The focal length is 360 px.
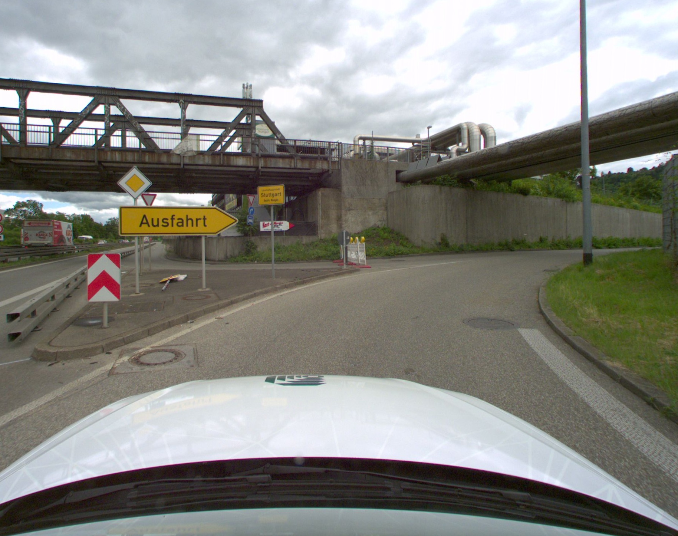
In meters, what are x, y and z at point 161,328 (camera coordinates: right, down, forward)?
(-3.00, 1.01, 5.78)

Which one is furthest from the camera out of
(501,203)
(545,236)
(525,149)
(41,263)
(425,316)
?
(545,236)

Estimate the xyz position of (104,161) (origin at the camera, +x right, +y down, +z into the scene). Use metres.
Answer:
(-14.85, -6.58, 20.45)

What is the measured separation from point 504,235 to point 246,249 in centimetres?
1783

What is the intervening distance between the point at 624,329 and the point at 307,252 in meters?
17.0

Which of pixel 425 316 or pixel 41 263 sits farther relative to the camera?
pixel 41 263

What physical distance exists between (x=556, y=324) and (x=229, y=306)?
6003 mm

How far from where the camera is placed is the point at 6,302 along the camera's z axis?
26.8ft

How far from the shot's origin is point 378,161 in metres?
26.4

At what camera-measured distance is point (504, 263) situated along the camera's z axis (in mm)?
15232

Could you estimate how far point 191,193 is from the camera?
29244 mm

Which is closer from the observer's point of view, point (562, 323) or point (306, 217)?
point (562, 323)

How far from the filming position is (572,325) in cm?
619

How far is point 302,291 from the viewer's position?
9753mm

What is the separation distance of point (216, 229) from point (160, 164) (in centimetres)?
1621

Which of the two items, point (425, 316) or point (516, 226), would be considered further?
point (516, 226)

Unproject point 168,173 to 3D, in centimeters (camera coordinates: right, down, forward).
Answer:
(-1286, -698, 2500)

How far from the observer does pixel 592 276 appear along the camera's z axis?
33.0 ft

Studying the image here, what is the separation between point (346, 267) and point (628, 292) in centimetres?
850

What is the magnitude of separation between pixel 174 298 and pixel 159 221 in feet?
6.75

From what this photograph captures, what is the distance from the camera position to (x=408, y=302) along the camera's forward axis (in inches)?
331

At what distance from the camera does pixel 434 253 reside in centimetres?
2214

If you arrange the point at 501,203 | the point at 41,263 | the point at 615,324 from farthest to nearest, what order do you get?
the point at 501,203 → the point at 41,263 → the point at 615,324
